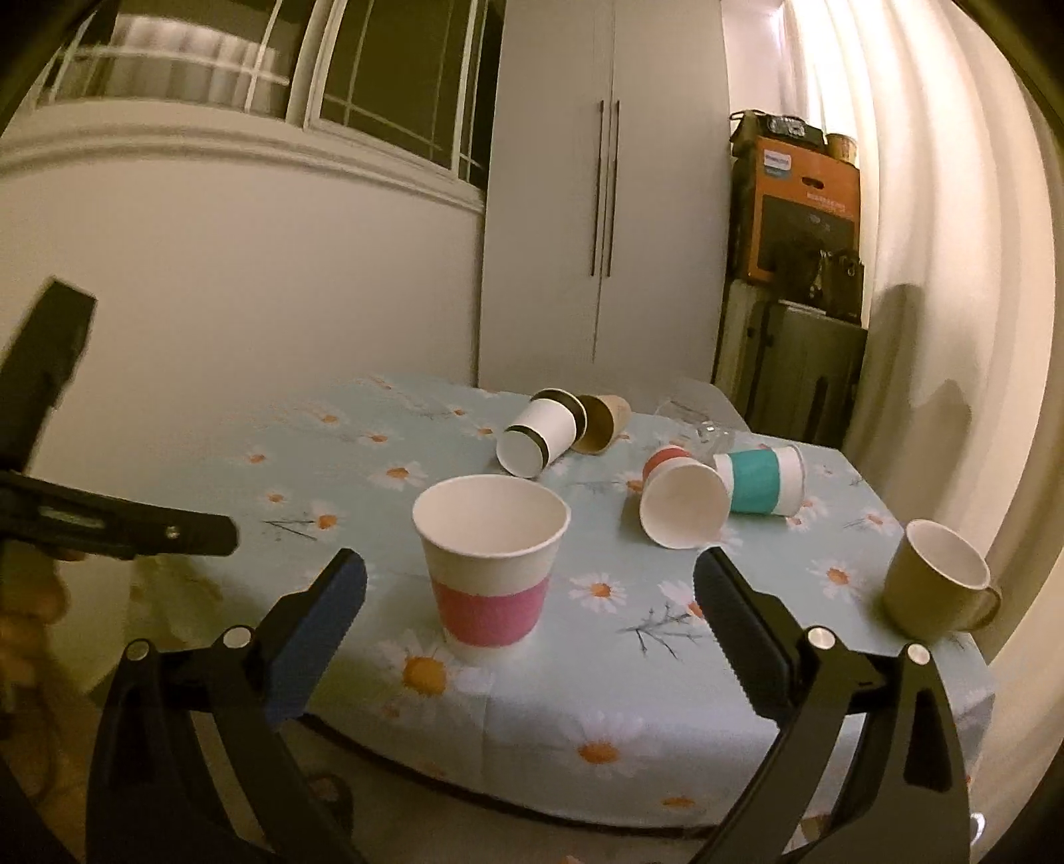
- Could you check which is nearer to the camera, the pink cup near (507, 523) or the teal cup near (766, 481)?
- Going with the pink cup.
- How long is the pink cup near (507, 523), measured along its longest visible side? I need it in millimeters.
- Best guess, 93 mm.
